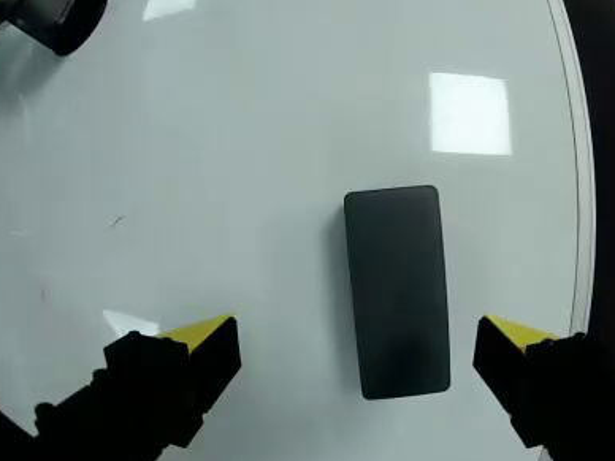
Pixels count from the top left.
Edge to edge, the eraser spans 2 inches.
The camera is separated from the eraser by 6 inches.
